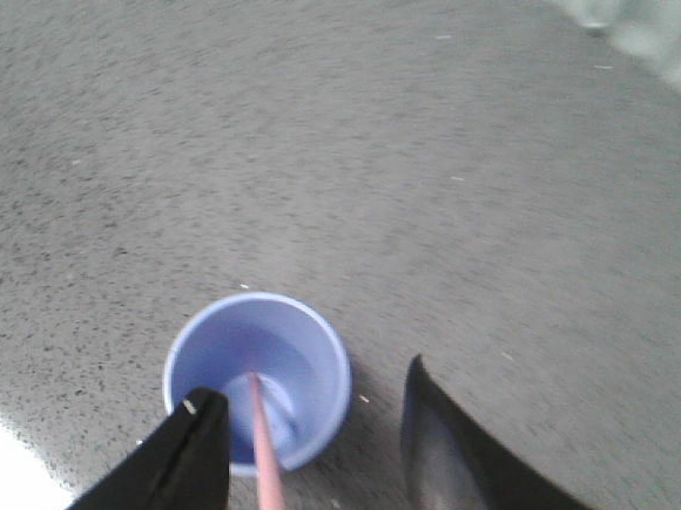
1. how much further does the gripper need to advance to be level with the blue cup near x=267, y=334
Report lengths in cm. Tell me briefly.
The blue cup is 16.4 cm ahead.
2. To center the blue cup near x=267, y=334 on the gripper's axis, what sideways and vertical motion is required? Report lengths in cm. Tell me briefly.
Shift 2.2 cm to the left and 6.4 cm down.
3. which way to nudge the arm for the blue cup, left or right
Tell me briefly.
The blue cup? left.
